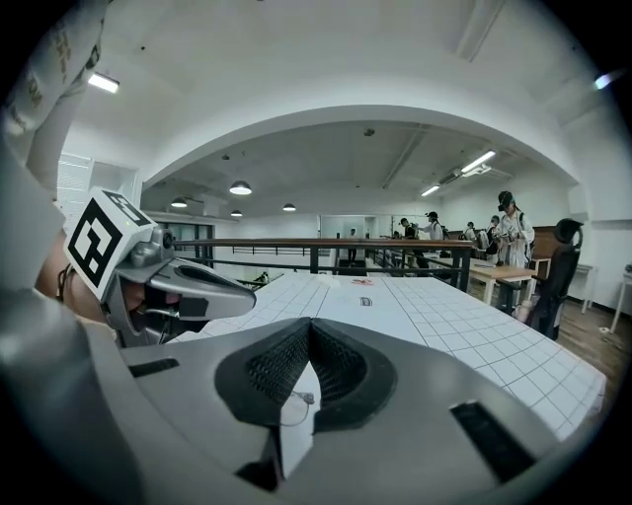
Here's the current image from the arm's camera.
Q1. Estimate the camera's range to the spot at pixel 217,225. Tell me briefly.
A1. The spot at pixel 217,225 appears at a camera distance of 549.9 cm.

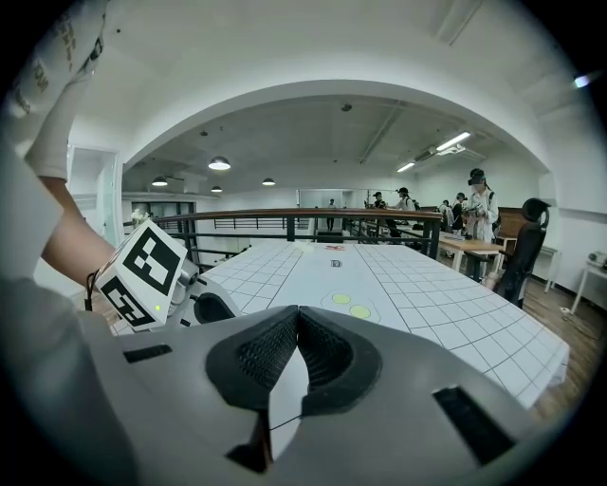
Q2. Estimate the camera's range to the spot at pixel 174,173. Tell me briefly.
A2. The spot at pixel 174,173 appears at a camera distance of 377.0 cm.

